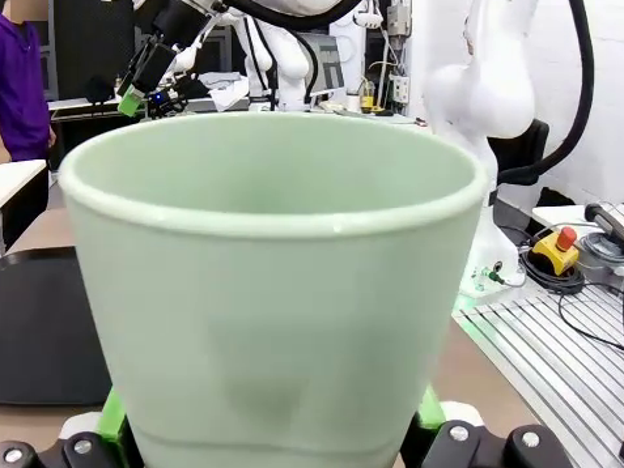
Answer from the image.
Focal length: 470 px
> distance camera the tumbler seen at column 271, row 294
About 0.06 metres.
> distance camera the spot at pixel column 194, row 162
About 0.12 metres.
> Order the spot at pixel column 114, row 97 and the spot at pixel column 546, row 38 by distance to the camera: which is closest?
The spot at pixel column 546, row 38.
> What's the distance to the spot at pixel column 102, row 62 from the camera position?
About 4.05 metres.
